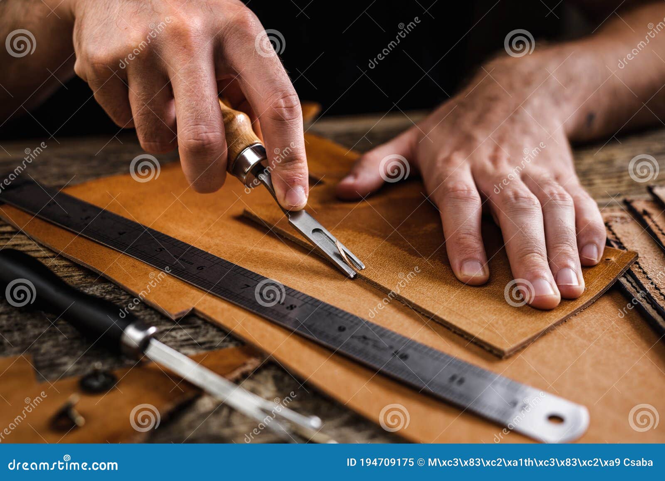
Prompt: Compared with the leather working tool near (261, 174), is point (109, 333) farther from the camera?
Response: No.

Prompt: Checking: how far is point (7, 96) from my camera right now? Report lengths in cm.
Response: About 45.7 centimeters.

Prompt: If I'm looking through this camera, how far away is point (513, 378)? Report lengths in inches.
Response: About 10.4 inches.

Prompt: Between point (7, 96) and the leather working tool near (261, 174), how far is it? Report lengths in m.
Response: About 0.232 meters.

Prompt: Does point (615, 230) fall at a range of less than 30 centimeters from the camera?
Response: No.

